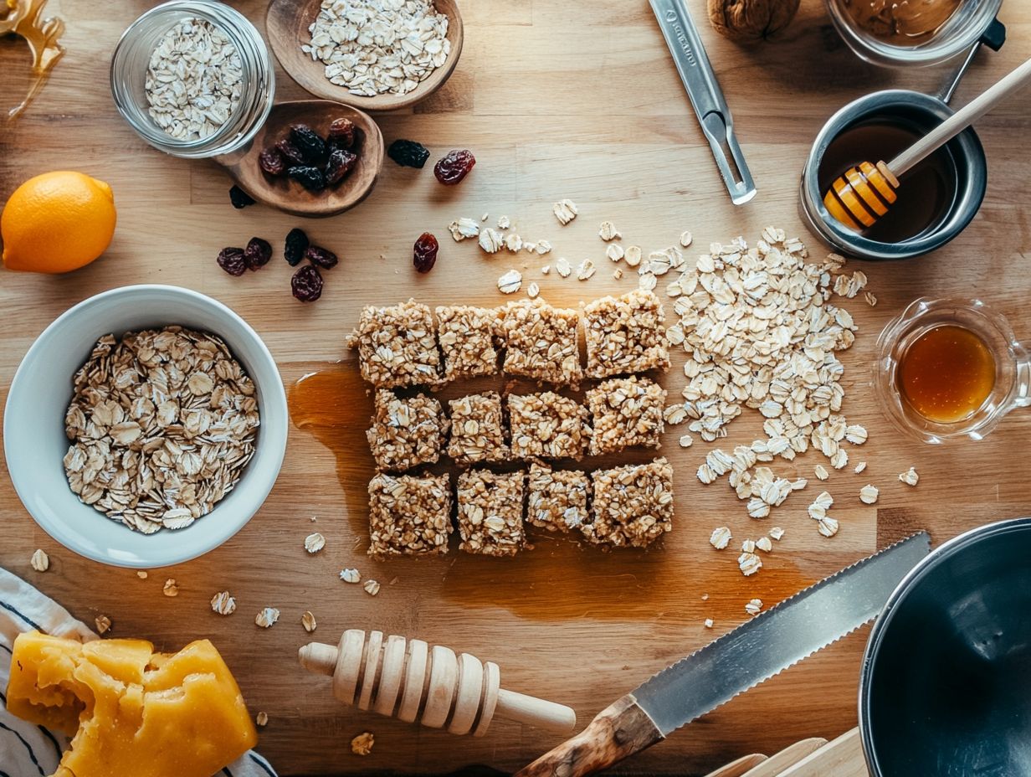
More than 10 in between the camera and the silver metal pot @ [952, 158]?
yes
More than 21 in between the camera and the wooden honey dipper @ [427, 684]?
yes
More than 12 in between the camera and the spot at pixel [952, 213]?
yes
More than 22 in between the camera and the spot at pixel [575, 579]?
yes
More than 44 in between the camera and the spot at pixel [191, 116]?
no
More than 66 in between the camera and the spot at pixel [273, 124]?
no
